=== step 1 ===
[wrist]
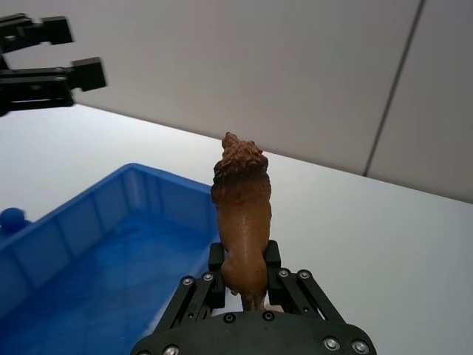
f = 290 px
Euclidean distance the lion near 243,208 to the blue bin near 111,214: 27.2 centimeters
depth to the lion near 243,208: 15.7 centimeters
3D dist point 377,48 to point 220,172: 37.5 centimeters
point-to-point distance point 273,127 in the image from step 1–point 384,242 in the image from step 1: 27.3 centimeters
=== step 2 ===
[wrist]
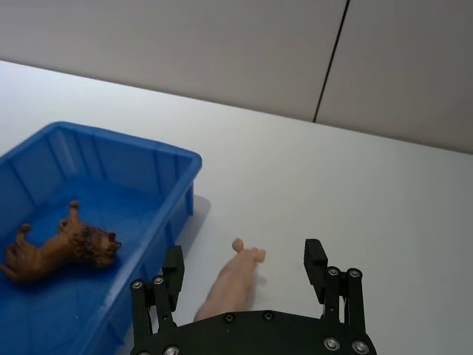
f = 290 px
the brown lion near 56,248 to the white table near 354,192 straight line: 34.3 centimeters
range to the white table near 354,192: 38.2 centimeters
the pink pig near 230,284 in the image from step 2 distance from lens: 22.2 centimeters
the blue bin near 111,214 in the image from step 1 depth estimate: 37.2 centimeters
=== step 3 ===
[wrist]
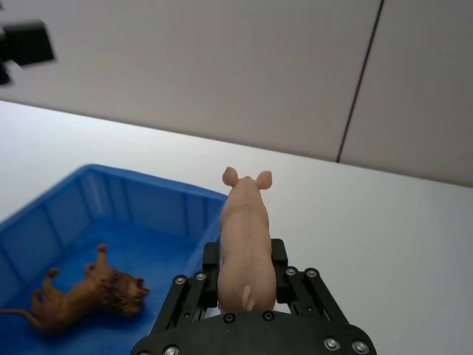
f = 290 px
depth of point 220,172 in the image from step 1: 15.9 centimeters
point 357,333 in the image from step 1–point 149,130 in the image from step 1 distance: 59.4 centimeters
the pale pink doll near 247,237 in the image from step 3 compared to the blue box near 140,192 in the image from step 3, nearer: the pale pink doll
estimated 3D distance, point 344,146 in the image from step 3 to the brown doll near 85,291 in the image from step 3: 42.5 centimeters
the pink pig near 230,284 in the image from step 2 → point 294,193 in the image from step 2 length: 18.1 centimeters
